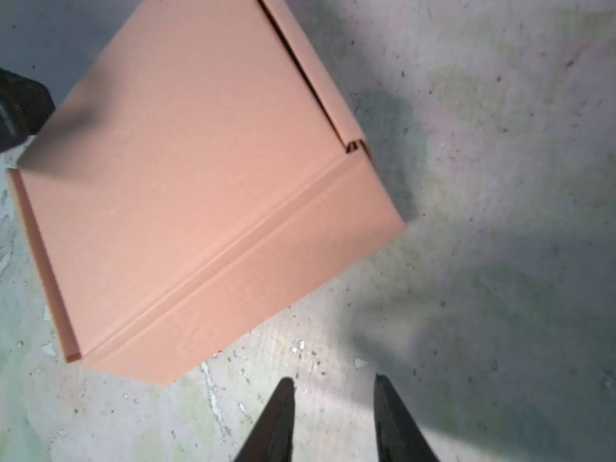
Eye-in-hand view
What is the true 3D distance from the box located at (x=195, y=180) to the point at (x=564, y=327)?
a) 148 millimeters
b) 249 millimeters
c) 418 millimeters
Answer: a
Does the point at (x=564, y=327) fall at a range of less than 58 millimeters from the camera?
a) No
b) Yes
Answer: a
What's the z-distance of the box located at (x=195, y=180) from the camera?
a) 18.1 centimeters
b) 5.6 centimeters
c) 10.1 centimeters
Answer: c
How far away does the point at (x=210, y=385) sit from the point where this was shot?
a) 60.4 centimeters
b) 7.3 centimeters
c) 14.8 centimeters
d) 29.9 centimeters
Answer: c
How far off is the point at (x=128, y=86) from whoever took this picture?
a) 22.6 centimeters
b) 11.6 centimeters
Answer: b
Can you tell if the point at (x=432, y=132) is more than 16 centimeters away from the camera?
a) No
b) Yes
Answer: a
